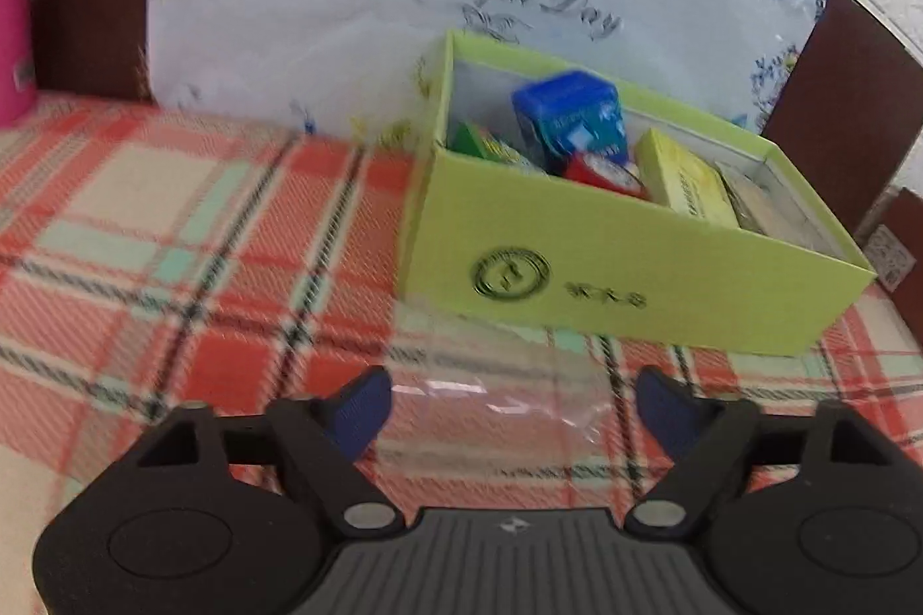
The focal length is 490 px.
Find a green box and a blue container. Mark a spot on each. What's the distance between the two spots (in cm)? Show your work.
Green box: pixel (513, 245), depth ≈ 20.9 cm
Blue container: pixel (565, 115), depth ≈ 27.3 cm
Offset in the image plane ≈ 8.2 cm
Depth offset = 27.3 − 20.9 = 6.4 cm
Distance = √(offset in the image plane² + depth offset²) = √(8.2² + 6.4²) = 10.4 cm
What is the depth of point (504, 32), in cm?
29.7
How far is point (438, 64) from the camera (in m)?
0.307
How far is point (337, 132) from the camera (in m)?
0.332
